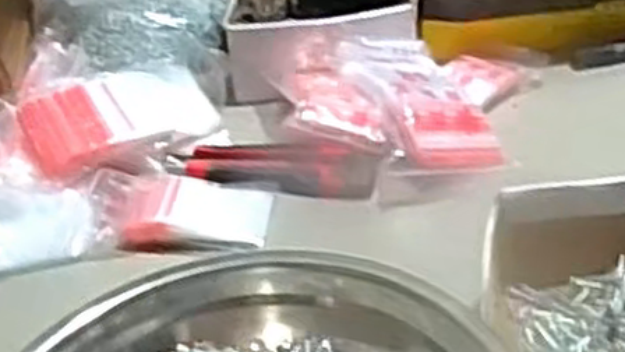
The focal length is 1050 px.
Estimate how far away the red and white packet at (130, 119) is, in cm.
80.0
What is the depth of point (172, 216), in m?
0.718
